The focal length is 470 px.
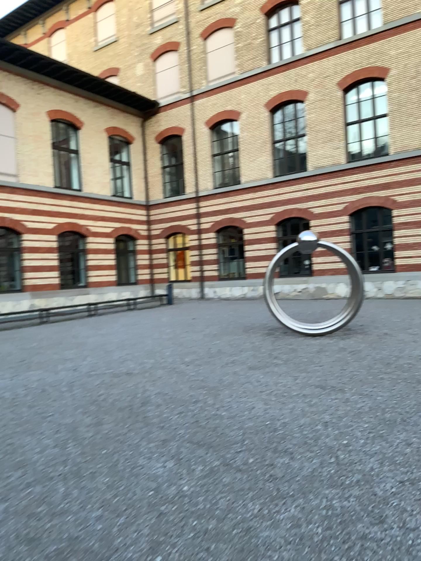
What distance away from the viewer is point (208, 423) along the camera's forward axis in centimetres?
453

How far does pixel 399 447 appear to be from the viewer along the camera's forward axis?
3.66 metres

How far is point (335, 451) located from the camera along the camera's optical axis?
3689 millimetres

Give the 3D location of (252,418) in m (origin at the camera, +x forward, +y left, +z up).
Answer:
(4.59, -0.42, -1.41)

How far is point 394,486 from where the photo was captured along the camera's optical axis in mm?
3072

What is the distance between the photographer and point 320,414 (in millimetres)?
4566

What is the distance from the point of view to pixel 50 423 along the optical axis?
475 centimetres

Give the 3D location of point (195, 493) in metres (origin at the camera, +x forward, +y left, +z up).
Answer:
(3.17, 0.10, -1.48)

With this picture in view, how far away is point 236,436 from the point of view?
13.7 ft

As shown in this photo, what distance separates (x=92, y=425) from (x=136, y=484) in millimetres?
1431

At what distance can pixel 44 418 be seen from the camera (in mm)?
4887

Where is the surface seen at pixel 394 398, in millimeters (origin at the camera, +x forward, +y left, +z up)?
(4758, -1882, -1266)

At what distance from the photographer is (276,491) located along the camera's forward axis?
3.14 m

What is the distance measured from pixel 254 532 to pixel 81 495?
49.6 inches
